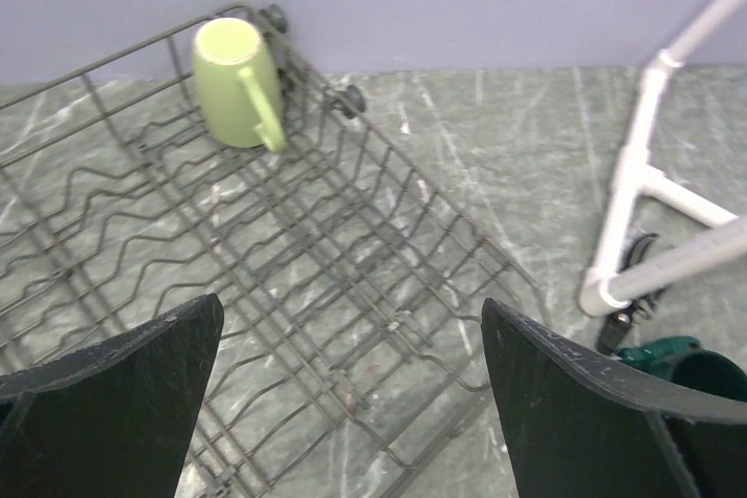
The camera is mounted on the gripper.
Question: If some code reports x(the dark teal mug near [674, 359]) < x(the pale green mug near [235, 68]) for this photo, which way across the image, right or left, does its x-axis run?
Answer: Left.

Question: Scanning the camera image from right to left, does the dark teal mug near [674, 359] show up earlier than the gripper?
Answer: Yes.

